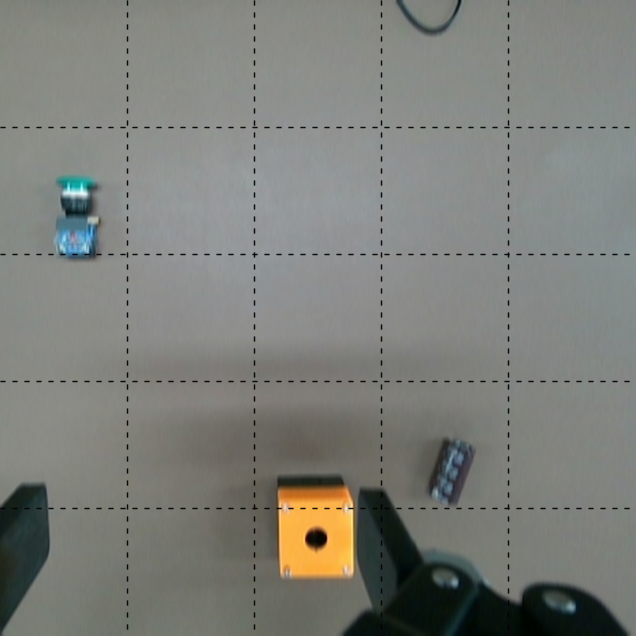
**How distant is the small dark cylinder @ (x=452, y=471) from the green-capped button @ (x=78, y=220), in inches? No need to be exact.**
18 in

